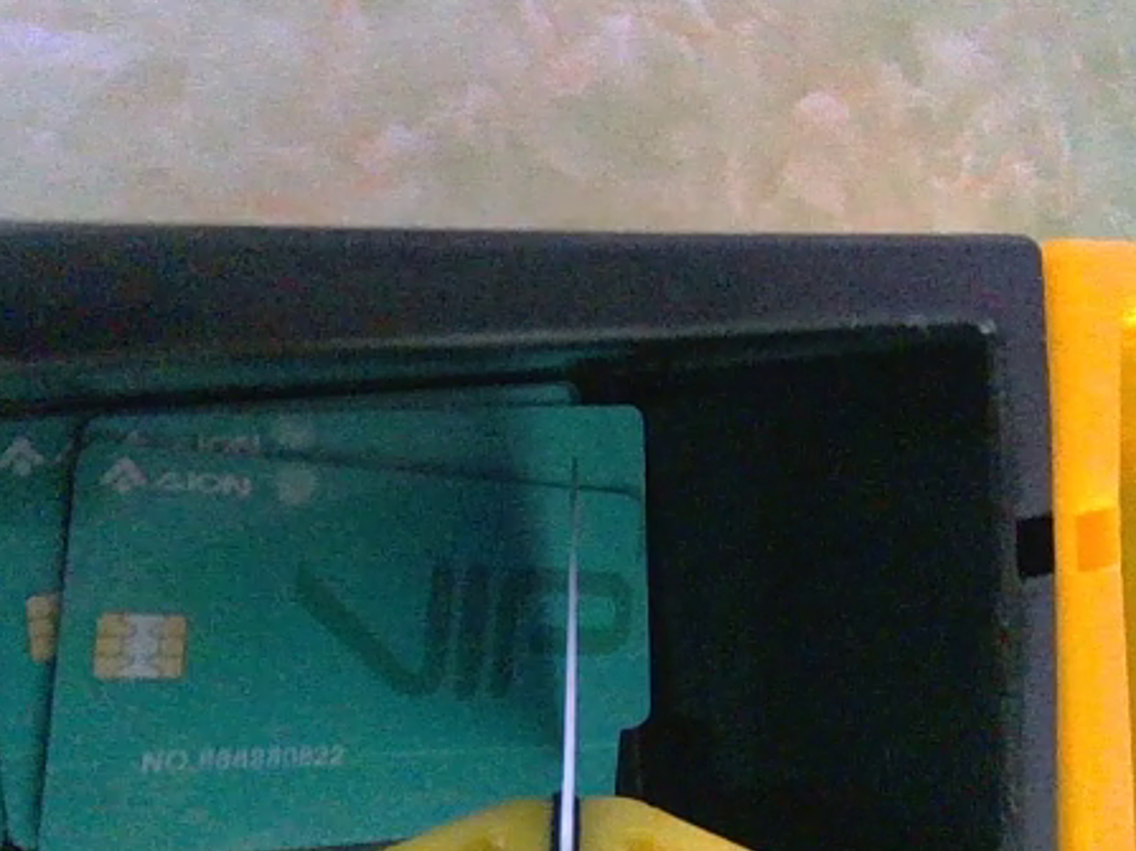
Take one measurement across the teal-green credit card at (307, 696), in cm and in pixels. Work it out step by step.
Real span ~ 5.4 cm
Edges: (295, 846), (326, 463)
Span in the image = sqrt((326 - 295)**2 + (846 - 463)**2) = 384 px
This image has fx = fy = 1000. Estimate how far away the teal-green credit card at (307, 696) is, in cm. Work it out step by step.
Distance from the camera = focal length * real span / span in the image = 1000 * 5.4 / 384 = 14.1 cm
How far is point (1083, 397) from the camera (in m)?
0.114
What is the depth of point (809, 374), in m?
0.128
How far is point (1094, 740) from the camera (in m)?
0.115
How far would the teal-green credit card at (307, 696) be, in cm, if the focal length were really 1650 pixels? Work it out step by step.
Distance from the camera = focal length * real span / span in the image = 1650 * 5.4 / 384 = 23.2 cm
